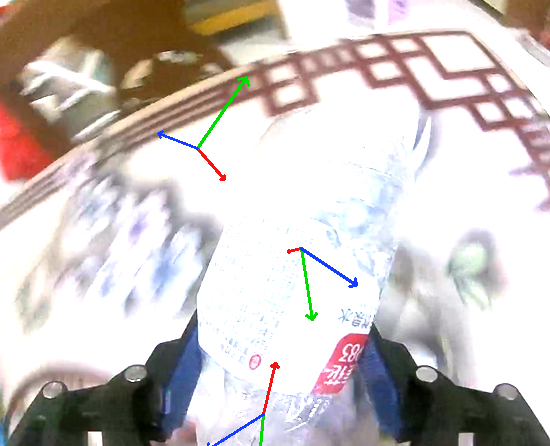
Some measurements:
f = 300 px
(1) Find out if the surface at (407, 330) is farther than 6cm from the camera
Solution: yes
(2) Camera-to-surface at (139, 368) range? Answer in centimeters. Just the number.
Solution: 7.4
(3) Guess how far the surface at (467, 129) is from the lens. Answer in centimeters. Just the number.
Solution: 17.8
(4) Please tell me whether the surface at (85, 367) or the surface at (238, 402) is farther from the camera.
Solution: surface at (85, 367)
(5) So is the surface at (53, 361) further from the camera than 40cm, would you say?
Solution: no
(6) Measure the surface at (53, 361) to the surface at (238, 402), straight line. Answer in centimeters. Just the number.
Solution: 21.6
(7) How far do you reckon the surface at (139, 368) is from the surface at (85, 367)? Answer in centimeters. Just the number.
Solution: 16.5
